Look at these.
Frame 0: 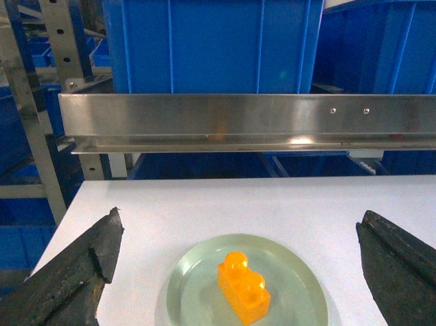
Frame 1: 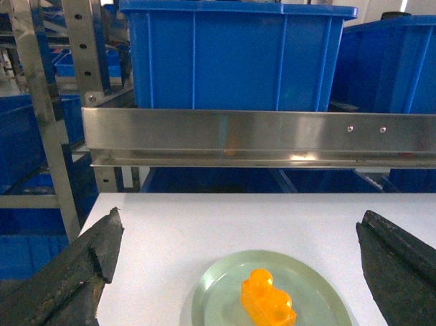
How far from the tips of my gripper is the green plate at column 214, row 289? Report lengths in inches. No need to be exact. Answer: 12 in
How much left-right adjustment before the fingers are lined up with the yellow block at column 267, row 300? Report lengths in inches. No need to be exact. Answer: Right: 2 in
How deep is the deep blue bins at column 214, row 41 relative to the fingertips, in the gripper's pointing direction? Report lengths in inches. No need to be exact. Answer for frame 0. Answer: 15 in
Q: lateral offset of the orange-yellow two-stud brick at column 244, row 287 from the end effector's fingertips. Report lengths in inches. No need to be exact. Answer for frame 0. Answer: Right: 1 in
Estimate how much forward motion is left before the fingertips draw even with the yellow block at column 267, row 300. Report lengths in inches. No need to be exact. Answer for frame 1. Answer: 4 in
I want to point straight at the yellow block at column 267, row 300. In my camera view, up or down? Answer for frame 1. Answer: Down
